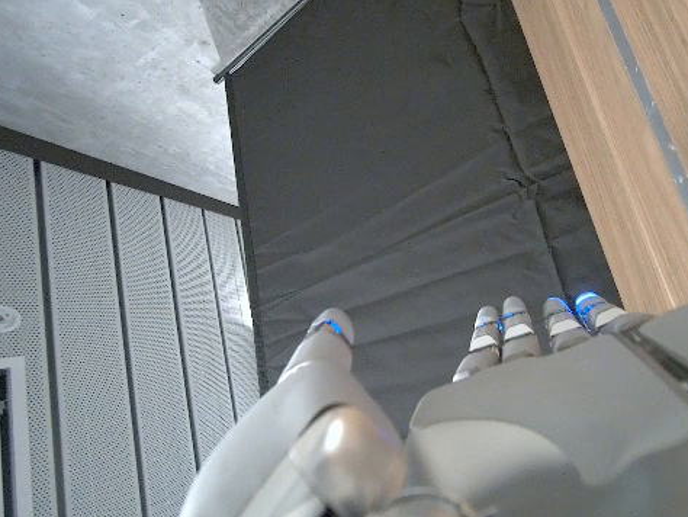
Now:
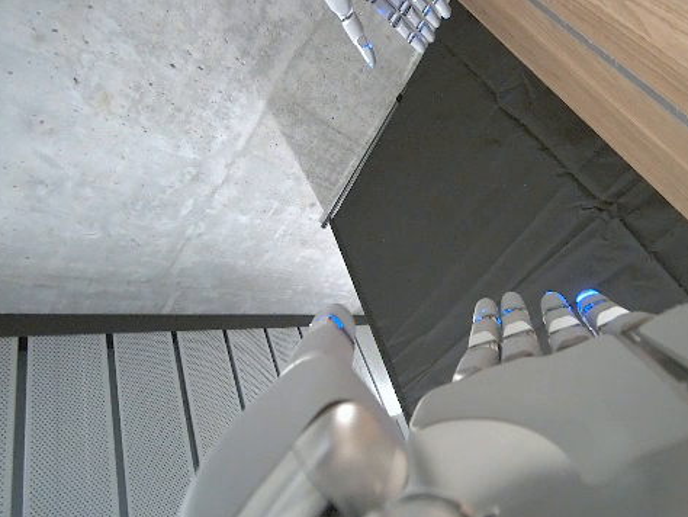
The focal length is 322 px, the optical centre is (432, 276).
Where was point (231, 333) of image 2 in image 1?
[48, 168]
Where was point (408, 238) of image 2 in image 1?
[314, 137]
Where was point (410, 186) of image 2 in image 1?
[334, 74]
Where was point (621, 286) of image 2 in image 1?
[513, 271]
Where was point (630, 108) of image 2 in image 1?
[588, 59]
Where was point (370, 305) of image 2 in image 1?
[249, 201]
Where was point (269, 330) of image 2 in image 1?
[113, 185]
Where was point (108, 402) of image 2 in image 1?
out of view
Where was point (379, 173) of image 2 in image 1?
[302, 41]
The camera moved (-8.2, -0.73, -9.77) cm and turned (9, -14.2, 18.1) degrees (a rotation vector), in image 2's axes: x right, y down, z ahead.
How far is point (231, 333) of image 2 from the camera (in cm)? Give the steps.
Same point in image 1: (48, 168)
Lens distortion: small, but non-square pixels can throw off triangulation
Depth ≈ 153.9 cm
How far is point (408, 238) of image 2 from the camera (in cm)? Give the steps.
Same point in image 1: (314, 137)
Lens distortion: small, but non-square pixels can throw off triangulation
Depth ≈ 105.8 cm
